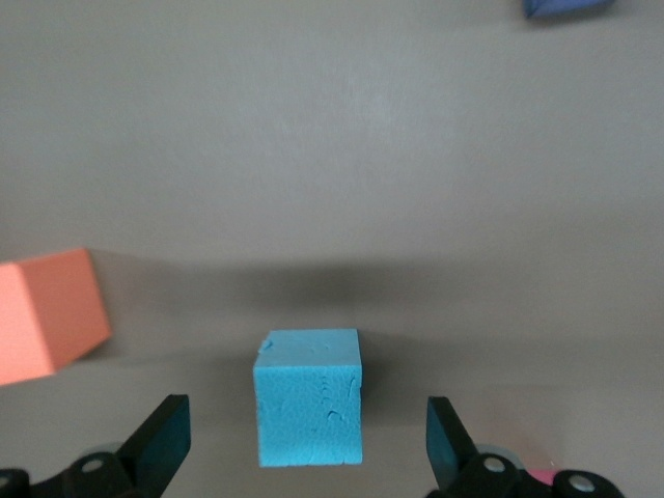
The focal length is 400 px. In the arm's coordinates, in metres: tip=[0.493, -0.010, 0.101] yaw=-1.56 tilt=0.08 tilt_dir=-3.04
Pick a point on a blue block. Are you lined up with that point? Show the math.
Blue block: at (307, 370)
Spot straight below the gripper: (318, 317)
Offset right in the picture ≈ -0.004 m
Offset up in the picture ≈ -0.009 m
Picture right, in the arm's axes = (cos(yaw), sin(yaw)) = (cos(-1.56), sin(-1.56)) = (0.011, -1.000)
Picture up, in the arm's axes = (-sin(yaw), cos(yaw)) = (1.000, 0.011)
Move = offset right × picture right + offset up × picture up = -0.004 × (0.011, -1.000) + (-0.009) × (1.000, 0.011) = (-0.009, 0.004) m
Target = tip + move = (0.493, -0.010) + (-0.009, 0.004) = (0.484, -0.006) m
Distance to move = √((-0.009)² + 0.004²) = 0.010 m
Lined up (within 0.02 m)? 0.010 < 0.02, so yes
